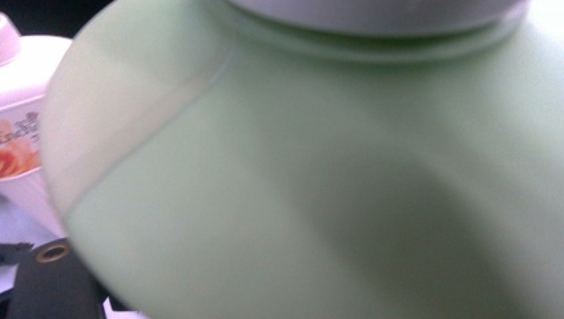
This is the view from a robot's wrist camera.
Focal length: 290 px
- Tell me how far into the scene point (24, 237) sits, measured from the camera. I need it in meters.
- 0.286m.
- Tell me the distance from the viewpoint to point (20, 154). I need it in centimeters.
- 19.2cm.
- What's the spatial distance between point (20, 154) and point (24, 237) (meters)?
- 0.148m.
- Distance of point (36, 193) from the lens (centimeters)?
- 21.9cm.
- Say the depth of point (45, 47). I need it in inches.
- 7.3in.
